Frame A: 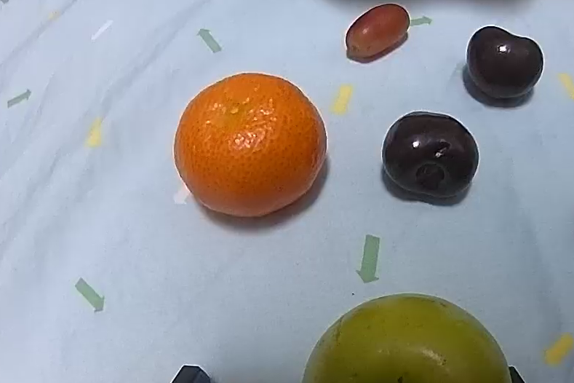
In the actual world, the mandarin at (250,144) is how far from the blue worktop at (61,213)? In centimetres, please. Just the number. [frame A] 8.6
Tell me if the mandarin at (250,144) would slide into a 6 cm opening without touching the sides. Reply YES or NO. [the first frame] YES
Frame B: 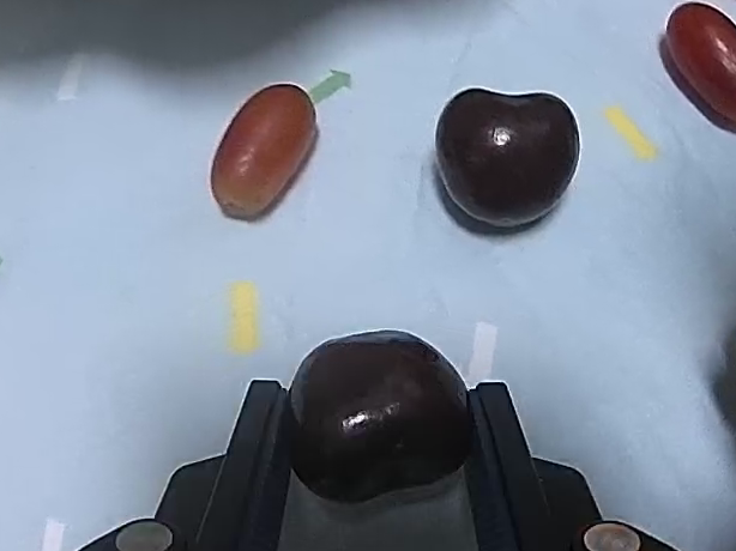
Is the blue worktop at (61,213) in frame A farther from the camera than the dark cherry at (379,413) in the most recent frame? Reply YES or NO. YES
